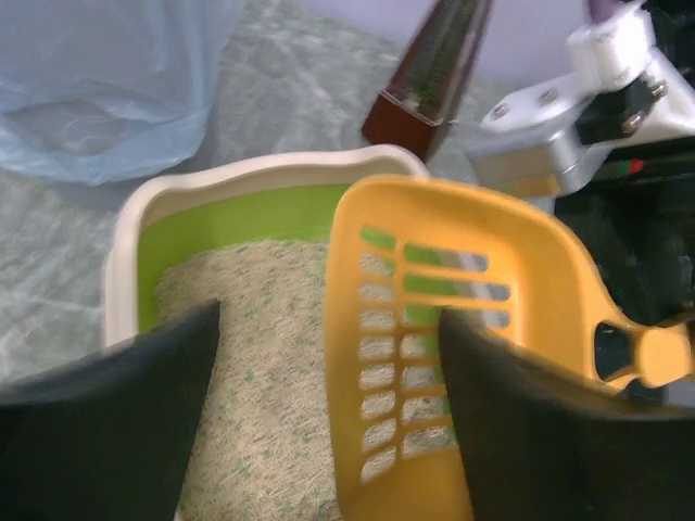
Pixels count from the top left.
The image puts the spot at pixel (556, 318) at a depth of 16.2 cm.
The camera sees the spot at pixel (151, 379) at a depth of 9.2 cm.
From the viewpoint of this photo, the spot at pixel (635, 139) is 16.2 cm away.
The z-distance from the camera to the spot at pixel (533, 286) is 17.0 cm.
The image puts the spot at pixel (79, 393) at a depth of 7.1 cm.
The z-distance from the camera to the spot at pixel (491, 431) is 8.6 cm.
